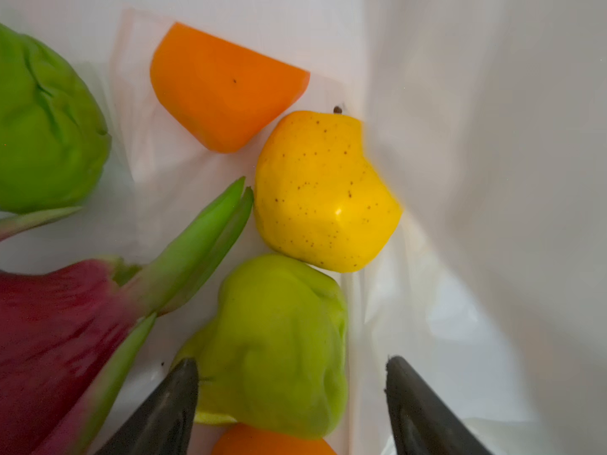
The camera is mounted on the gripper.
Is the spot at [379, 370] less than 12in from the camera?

yes

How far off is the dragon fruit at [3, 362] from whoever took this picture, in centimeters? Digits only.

7.8

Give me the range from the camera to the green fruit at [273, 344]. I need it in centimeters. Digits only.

10.6

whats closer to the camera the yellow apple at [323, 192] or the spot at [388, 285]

yellow apple at [323, 192]

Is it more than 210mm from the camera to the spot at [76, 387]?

no

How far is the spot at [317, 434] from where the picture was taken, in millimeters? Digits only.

113

